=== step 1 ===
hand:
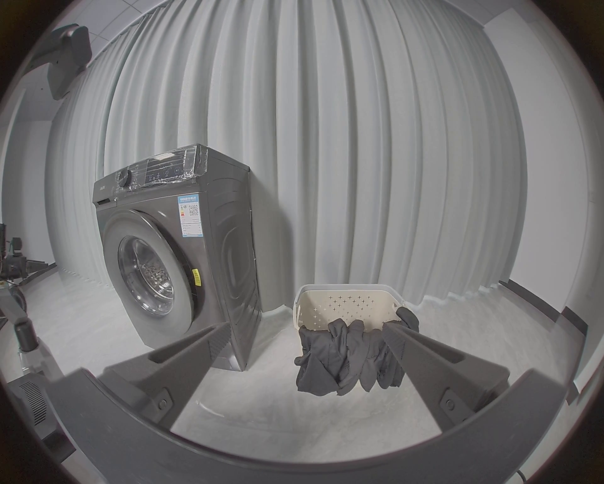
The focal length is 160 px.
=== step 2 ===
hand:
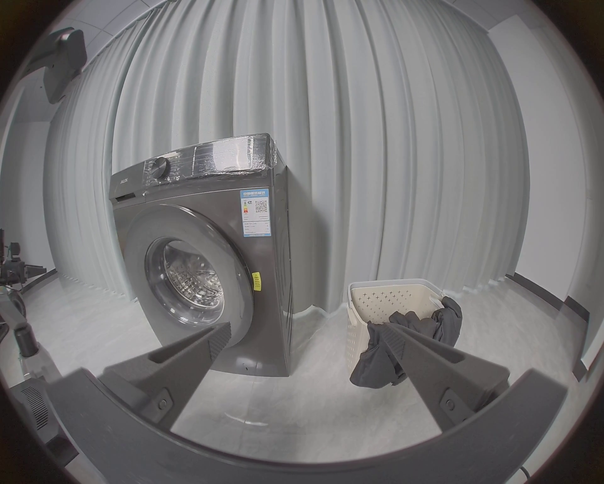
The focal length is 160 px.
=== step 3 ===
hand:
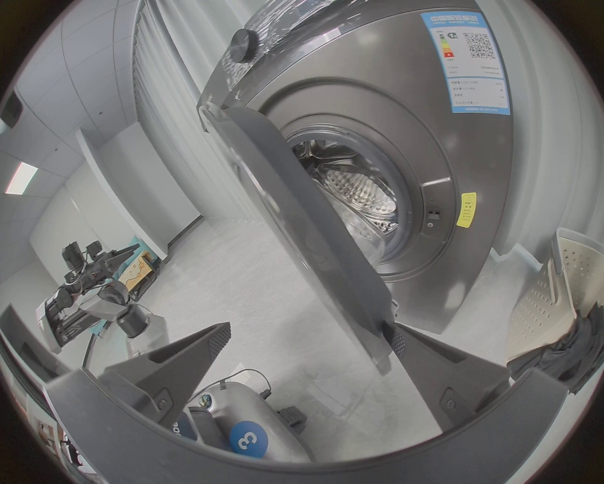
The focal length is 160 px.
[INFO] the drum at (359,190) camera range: 57.1 cm
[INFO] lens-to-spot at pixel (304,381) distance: 47.8 cm
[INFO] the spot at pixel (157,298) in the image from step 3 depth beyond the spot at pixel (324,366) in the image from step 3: 101.2 cm
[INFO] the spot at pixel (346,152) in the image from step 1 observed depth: 68.3 cm
